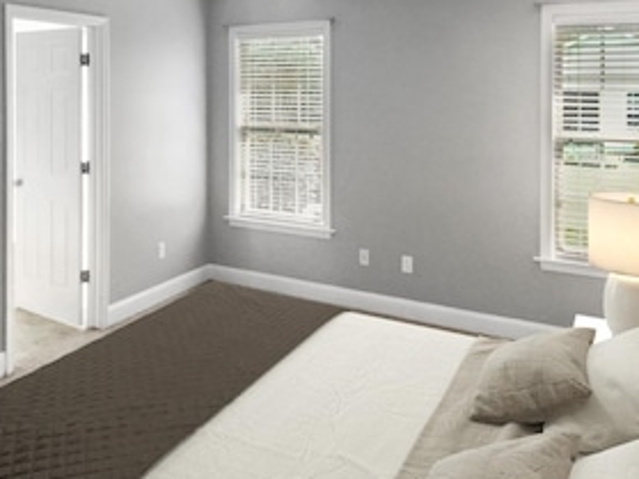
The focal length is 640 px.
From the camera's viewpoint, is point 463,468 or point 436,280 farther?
point 436,280

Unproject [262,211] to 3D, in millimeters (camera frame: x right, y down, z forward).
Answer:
(-490, -247, 5219)

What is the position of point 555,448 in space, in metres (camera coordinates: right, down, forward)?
(0.55, 0.49, 1.77)

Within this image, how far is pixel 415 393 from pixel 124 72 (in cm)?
299

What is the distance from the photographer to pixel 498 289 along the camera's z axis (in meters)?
4.49

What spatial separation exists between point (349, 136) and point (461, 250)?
110 centimetres

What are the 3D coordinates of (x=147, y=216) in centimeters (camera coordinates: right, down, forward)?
(-130, -18, 468)

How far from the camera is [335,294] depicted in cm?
501

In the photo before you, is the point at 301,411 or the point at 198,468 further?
the point at 301,411

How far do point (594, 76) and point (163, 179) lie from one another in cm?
297

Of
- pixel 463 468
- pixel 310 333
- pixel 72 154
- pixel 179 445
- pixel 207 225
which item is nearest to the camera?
pixel 463 468

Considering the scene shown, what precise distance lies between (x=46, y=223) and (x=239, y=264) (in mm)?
1596

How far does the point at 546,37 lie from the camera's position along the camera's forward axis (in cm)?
408

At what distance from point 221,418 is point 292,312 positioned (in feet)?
3.18

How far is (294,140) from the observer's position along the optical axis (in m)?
4.99

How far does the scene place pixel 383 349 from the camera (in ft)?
9.06

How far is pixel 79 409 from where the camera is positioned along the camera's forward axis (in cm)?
206

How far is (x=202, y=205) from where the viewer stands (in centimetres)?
528

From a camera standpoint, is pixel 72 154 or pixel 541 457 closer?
pixel 541 457

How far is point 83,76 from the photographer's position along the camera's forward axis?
4019mm

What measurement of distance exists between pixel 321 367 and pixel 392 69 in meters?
2.60

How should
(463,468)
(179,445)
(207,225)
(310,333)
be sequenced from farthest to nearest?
(207,225) > (310,333) > (179,445) > (463,468)

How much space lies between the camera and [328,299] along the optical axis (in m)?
5.01
